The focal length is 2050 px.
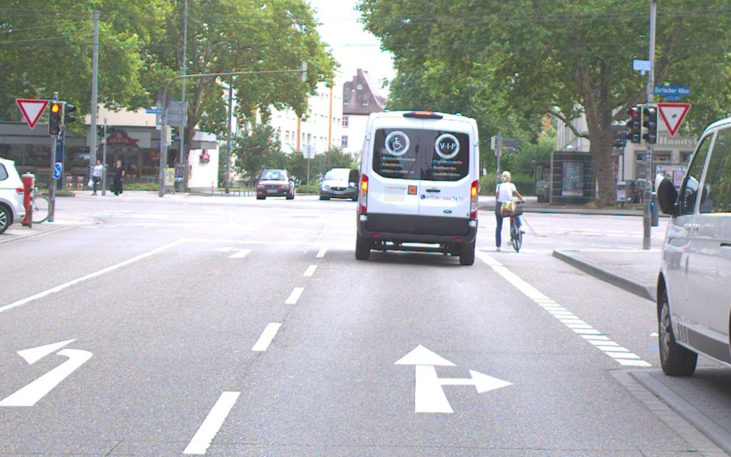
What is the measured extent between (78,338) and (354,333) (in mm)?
2611

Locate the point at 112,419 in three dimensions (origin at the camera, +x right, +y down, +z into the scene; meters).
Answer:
(-1.53, 1.15, 12.48)

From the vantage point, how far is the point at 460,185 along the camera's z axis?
1326 inches

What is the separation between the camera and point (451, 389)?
14.4 metres

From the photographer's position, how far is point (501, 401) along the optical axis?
13777mm

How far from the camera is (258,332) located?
749 inches

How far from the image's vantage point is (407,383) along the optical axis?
14.8m

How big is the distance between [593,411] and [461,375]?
209cm

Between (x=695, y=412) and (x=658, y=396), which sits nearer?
(x=695, y=412)

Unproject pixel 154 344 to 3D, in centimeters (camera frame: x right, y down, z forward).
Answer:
(-181, 99, 1758)

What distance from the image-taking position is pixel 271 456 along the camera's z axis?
11.1 metres

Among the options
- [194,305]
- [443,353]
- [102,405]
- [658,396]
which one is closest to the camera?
[102,405]

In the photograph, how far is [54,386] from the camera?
562 inches

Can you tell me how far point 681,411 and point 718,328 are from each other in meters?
0.77

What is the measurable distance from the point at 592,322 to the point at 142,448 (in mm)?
10963

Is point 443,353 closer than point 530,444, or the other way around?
point 530,444

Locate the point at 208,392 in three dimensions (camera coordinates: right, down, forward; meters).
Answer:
(-1.07, 1.11, 13.96)

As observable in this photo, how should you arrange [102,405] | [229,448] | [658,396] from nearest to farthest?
[229,448] < [102,405] < [658,396]

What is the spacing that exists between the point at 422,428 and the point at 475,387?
2368mm

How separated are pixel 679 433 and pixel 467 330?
7841 mm

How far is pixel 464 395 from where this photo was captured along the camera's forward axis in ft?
46.1

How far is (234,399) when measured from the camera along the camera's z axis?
44.4 ft
